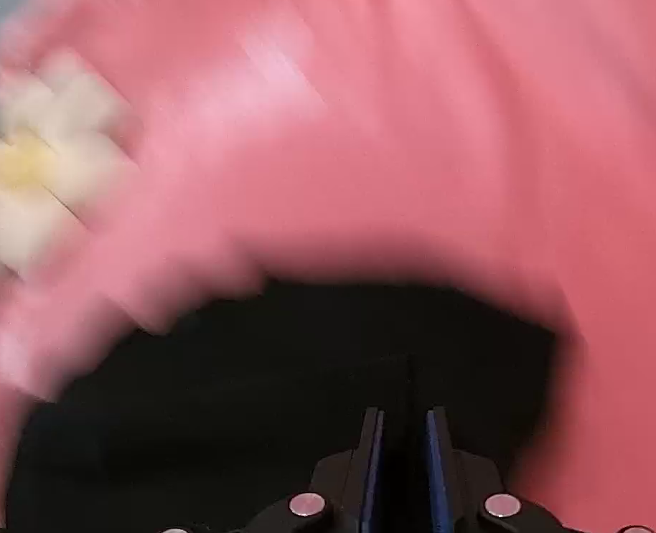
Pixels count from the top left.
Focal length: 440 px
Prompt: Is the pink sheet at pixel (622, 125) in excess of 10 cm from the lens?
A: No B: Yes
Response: B

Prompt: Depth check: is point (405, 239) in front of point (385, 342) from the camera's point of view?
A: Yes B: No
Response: B

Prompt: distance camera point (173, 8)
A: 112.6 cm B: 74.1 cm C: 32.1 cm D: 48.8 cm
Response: B

